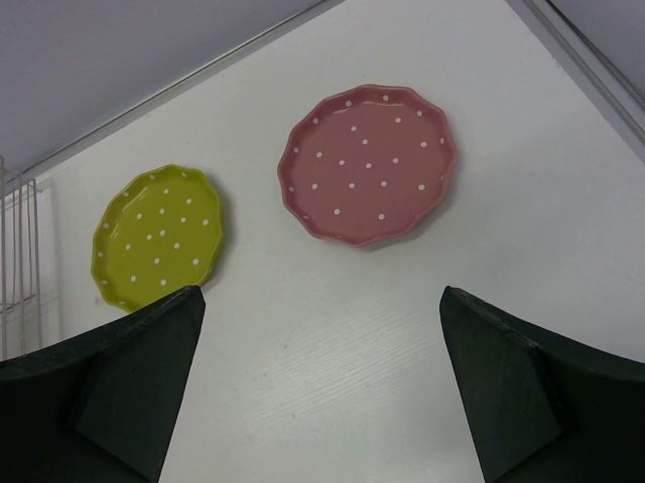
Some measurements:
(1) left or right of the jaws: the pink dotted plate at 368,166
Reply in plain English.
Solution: Compared with the jaws, the pink dotted plate at 368,166 is off to the right.
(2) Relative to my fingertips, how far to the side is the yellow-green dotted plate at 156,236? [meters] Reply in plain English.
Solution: Lining my fingers up with the yellow-green dotted plate at 156,236 takes a sideways move of 0.209 m left.
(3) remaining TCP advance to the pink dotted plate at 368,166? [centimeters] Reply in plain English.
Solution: For the fingertips to be even with the pink dotted plate at 368,166, the arm must advance 27.0 cm.
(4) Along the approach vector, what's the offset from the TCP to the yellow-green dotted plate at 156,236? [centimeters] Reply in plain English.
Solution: To be level with the yellow-green dotted plate at 156,236, the gripper must still advance 25.0 cm.
